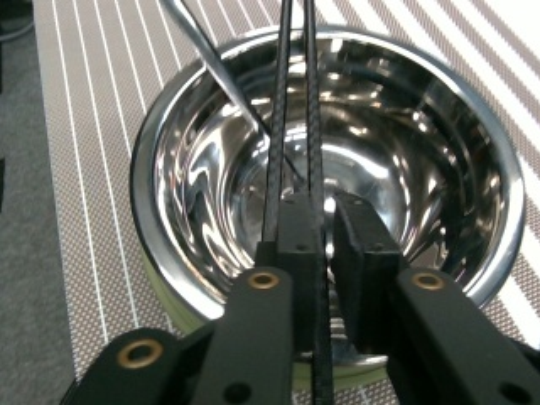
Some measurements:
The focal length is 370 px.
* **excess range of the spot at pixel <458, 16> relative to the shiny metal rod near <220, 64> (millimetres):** 88
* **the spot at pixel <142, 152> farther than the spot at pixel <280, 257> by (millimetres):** 54
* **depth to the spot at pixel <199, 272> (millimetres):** 114
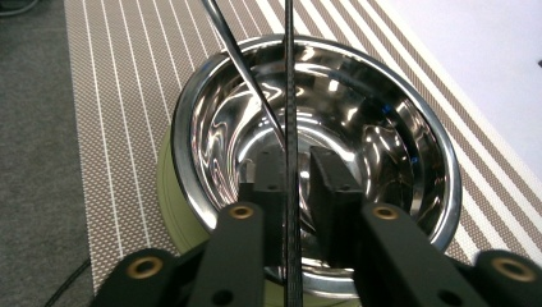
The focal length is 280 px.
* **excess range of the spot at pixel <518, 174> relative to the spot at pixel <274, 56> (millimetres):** 56
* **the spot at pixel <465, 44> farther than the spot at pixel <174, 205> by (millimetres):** 148
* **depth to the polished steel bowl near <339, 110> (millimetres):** 179
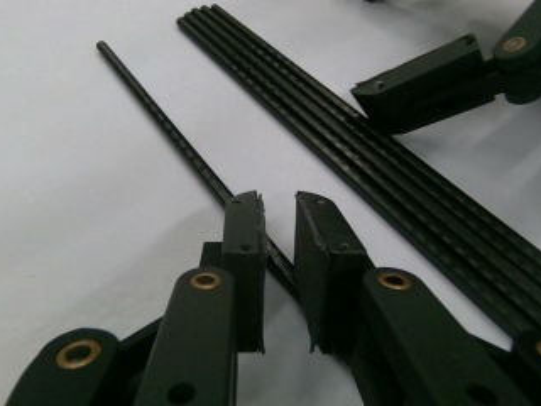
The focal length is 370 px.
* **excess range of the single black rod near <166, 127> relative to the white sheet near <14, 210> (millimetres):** 23
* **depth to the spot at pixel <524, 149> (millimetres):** 149
